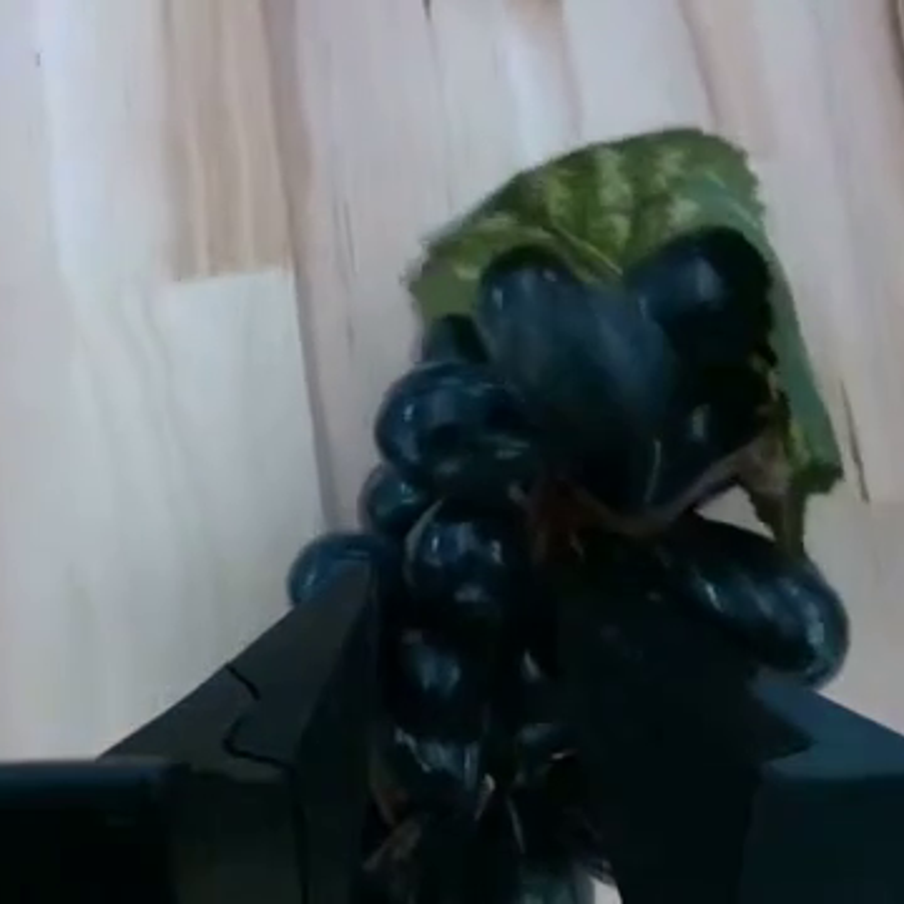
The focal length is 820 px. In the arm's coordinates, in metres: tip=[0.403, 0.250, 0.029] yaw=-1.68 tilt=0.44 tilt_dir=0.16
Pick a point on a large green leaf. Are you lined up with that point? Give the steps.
Large green leaf: pixel (641, 189)
Where the gripper would land: (464, 601)
Error right in the image ~ 0.026 m
Error up in the image ~ 0.059 m
Image right, in the arm's axes = (cos(yaw), sin(yaw)) = (cos(-1.68), sin(-1.68)) = (-0.109, -0.994)
Image up, in the arm's axes = (-sin(yaw), cos(yaw)) = (0.994, -0.109)
Move = error right * image right + error up * image up = 0.026 * (-0.109, -0.994) + 0.059 * (0.994, -0.109) = (0.056, -0.032) m
New position = tip + move = (0.403, 0.250) + (0.056, -0.032) = (0.459, 0.218) m
Distance to move = sqrt(0.056**2 + (-0.032)**2) = 0.064 m
Lined up (within 0.02 m)? 0.064 >= 0.02, so no
